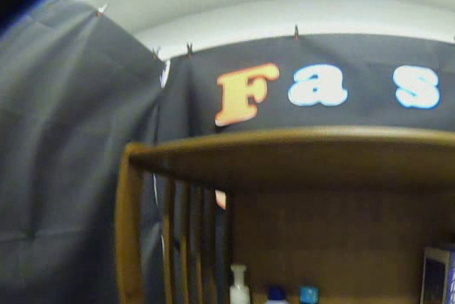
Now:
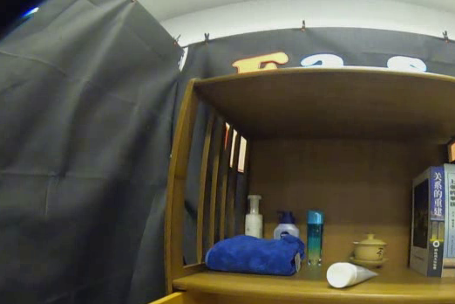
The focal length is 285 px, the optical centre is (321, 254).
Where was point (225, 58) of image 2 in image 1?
[209, 73]
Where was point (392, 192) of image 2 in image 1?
[400, 254]
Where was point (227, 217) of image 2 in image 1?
[207, 300]
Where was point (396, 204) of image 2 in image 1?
[403, 270]
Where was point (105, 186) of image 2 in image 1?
[83, 238]
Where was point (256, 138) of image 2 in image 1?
[238, 193]
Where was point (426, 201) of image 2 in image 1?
[441, 290]
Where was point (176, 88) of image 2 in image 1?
[157, 111]
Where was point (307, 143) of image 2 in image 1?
[297, 197]
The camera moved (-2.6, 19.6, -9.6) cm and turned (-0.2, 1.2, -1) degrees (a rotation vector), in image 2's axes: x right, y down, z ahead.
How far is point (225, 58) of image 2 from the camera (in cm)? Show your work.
Match in image 1: (209, 73)
Lens distortion: too large to triangulate
Estimated depth ≈ 112.8 cm
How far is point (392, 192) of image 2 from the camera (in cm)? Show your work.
Match in image 1: (400, 254)
Lens distortion: too large to triangulate
Estimated depth ≈ 71.6 cm
